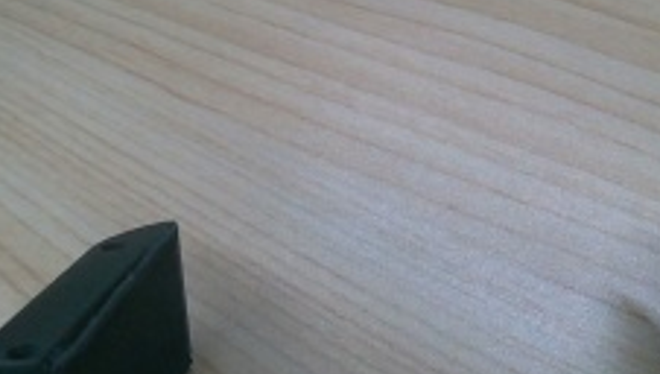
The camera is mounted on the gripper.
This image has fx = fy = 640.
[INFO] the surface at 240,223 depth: 11.4 centimetres
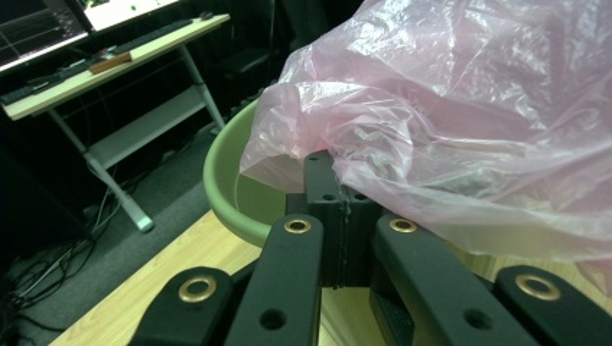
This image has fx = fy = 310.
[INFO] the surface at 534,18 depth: 9.5 centimetres
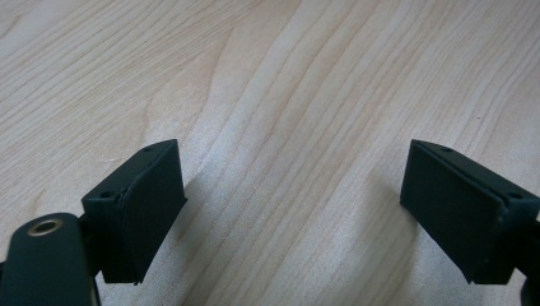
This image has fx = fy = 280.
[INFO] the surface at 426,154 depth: 8.5 centimetres
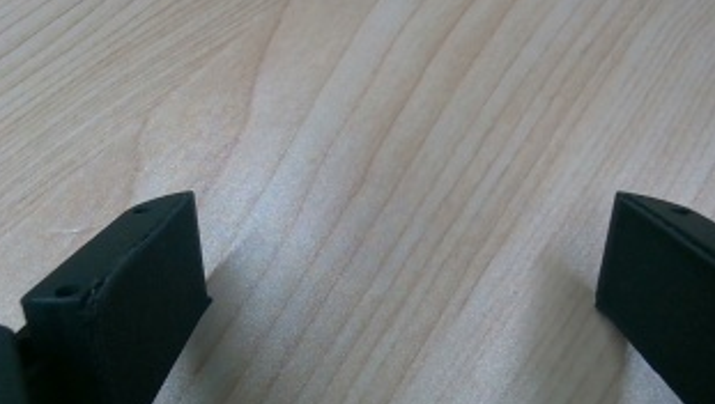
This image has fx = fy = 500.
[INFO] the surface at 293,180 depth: 11.3 centimetres
